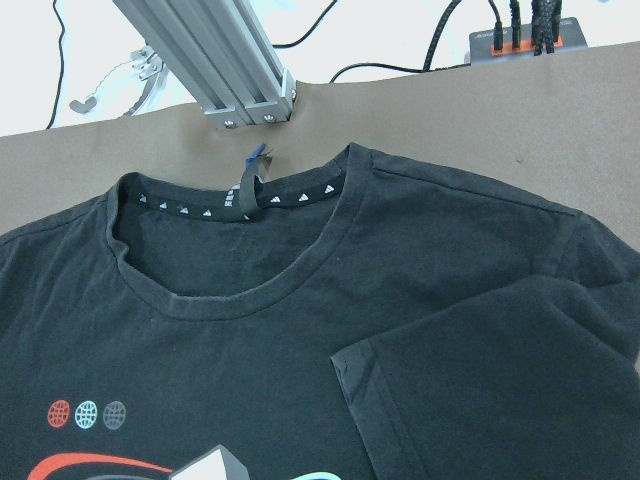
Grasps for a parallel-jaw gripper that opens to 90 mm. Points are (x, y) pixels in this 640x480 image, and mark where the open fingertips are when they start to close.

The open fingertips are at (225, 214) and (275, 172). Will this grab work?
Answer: Yes

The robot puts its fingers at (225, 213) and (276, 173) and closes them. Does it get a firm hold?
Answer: Yes

